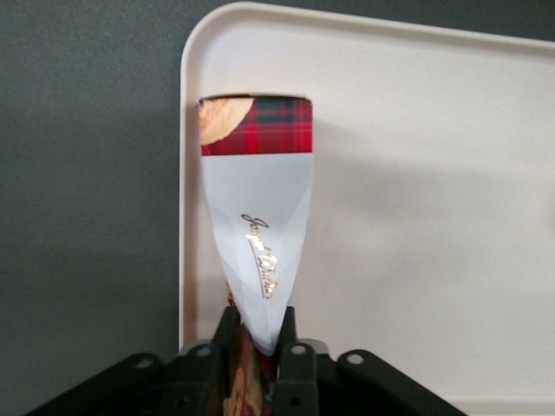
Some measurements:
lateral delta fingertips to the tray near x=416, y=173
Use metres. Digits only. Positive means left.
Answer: -0.10
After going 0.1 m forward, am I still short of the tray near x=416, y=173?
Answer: No
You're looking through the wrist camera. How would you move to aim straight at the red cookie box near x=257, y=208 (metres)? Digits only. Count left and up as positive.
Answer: (+0.00, +0.06)
